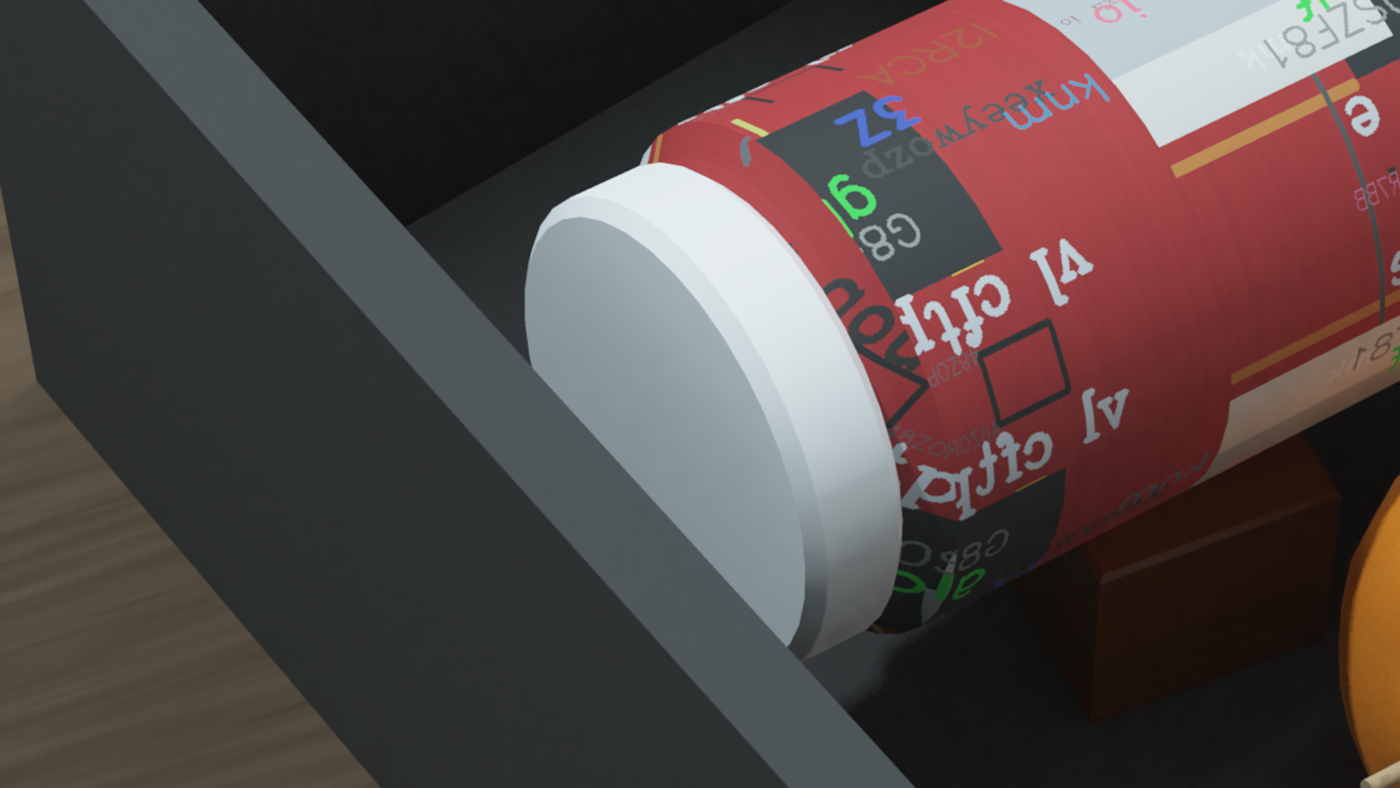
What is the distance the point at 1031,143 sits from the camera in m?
0.72

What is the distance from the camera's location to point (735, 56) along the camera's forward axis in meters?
0.88

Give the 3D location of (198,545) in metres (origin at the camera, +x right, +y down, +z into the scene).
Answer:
(-0.071, 0.022, 0.820)

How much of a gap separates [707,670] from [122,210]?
13.5 cm

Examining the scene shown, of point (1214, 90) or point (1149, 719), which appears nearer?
point (1214, 90)

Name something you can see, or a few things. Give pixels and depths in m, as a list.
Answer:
- jar [983, 290]: 0.714 m

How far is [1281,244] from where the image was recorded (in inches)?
28.88

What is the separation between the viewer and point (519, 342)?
847 mm

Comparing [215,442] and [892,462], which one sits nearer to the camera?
[892,462]

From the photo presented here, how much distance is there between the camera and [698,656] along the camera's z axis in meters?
0.67

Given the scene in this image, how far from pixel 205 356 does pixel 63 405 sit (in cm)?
7.8

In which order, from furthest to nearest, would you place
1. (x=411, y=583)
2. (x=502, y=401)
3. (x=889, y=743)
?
(x=889, y=743), (x=411, y=583), (x=502, y=401)

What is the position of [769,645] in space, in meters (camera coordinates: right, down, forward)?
(0.008, 0.029, 0.674)

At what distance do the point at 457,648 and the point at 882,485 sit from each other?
2.58 inches

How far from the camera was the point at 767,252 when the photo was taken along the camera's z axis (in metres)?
0.71

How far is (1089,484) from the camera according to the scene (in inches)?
28.74

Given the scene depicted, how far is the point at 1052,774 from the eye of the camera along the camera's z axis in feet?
2.63

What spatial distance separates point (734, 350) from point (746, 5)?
181mm
